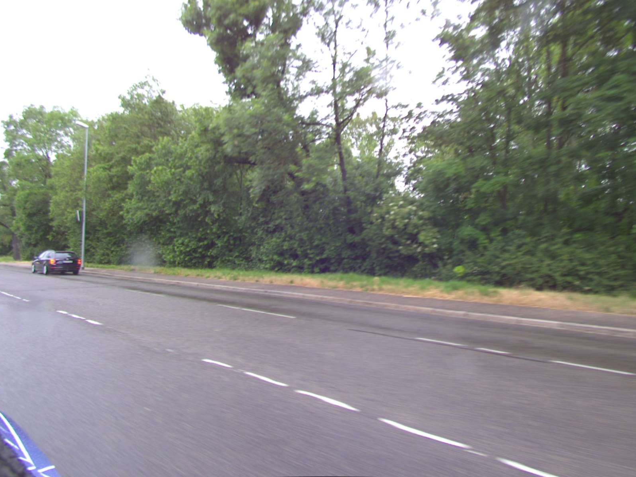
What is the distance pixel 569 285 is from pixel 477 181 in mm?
4932

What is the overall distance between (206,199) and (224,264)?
3.87 meters

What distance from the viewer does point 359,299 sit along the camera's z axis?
1225 centimetres

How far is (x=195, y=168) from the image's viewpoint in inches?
896

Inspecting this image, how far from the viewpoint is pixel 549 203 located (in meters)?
12.6

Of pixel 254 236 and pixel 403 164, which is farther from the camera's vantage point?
pixel 254 236

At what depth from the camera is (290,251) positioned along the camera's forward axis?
20.3m

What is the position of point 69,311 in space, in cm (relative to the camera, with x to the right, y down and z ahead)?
(-592, 170, 963)

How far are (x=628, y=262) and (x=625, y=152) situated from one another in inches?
140

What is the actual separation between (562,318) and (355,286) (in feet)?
23.9

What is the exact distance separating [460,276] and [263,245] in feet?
36.8

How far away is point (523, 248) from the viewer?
12589mm

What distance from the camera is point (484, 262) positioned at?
13424 mm

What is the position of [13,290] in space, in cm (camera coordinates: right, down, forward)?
(-1156, 193, 1540)

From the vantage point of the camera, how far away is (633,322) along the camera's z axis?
26.6 feet

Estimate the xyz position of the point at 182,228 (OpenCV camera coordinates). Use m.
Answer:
(-8.51, -0.62, 25.12)

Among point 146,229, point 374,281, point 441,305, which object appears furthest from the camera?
point 146,229

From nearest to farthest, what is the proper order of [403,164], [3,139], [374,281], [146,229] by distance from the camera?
[374,281] < [403,164] < [146,229] < [3,139]

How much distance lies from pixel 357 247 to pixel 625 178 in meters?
10.8

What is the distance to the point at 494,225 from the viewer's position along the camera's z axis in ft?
45.3

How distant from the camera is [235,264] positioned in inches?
896

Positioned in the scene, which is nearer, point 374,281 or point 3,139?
point 374,281
